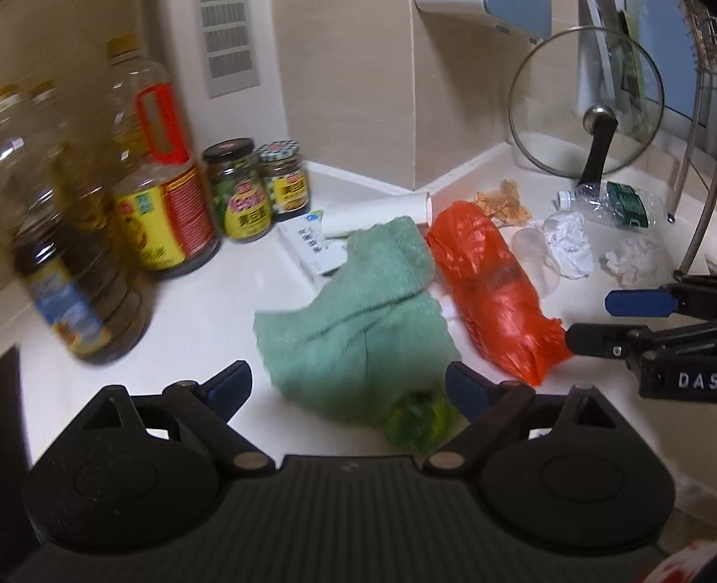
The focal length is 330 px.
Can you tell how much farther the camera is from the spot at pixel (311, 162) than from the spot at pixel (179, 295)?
~0.12 metres
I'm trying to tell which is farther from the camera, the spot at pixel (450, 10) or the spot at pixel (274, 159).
The spot at pixel (274, 159)
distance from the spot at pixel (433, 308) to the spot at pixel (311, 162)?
~0.31 metres
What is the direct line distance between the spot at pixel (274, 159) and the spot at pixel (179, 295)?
~0.20 metres
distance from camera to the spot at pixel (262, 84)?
~0.40 metres
